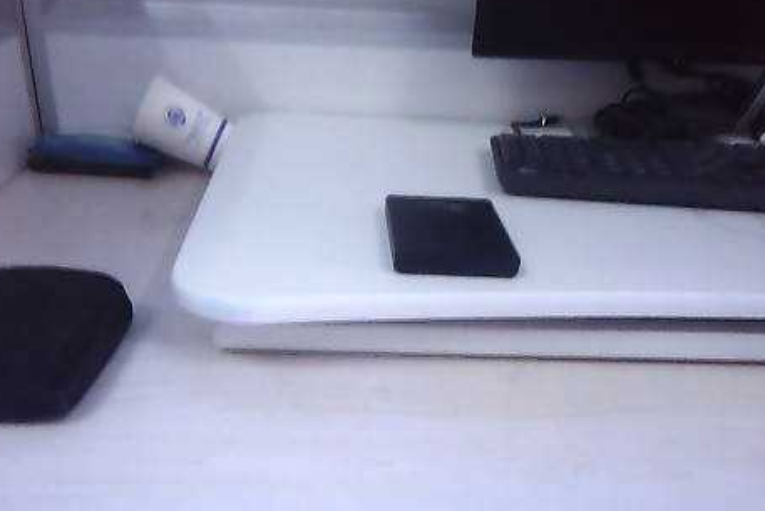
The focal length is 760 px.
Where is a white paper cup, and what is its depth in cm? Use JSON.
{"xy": [179, 124], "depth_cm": 78.2}
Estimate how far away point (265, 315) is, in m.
0.446
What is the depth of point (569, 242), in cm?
54.4
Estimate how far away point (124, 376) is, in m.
0.471
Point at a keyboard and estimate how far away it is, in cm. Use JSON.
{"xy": [760, 178], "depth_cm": 62.4}
